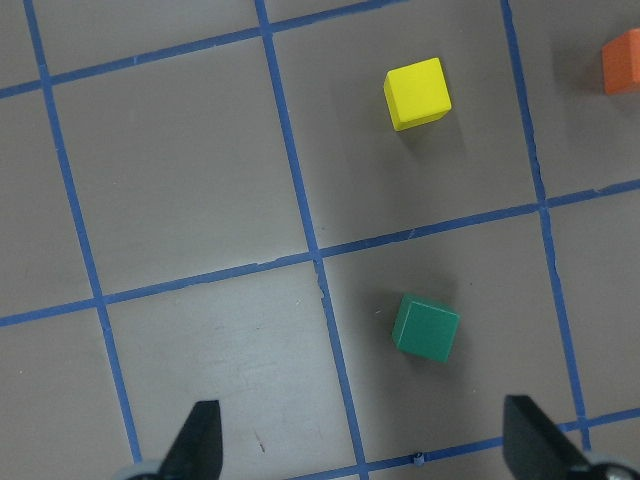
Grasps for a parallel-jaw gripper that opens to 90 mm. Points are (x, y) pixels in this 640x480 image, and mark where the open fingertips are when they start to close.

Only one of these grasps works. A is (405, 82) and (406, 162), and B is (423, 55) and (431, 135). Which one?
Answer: B

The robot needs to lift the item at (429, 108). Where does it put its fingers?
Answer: [[378, 109], [449, 88]]

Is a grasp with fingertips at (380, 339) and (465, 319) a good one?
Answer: Yes

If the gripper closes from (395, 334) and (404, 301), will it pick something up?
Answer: No

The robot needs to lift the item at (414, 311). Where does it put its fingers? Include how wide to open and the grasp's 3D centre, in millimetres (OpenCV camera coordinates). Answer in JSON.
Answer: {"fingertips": [[393, 357], [448, 289]], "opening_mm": 90, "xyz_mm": [100, 84, 475]}

